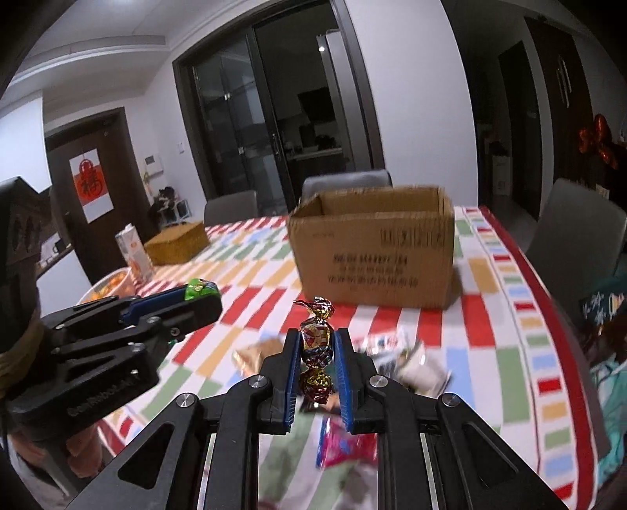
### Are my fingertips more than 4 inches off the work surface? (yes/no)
yes

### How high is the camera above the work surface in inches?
It's 9.9 inches up.

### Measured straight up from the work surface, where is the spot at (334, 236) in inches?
Its height is 4.9 inches.

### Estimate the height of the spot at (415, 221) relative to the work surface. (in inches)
It's 5.6 inches up.

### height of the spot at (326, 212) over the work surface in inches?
Its height is 4.4 inches.

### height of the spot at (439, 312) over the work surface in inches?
It's 0.0 inches up.

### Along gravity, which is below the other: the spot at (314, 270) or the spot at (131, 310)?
It's the spot at (314, 270).

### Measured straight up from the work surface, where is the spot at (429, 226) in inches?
Its height is 5.3 inches.

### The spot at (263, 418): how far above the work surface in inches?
Its height is 7.3 inches.

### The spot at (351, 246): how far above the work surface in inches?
It's 4.3 inches up.

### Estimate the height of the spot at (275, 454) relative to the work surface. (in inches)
Its height is 0.0 inches.

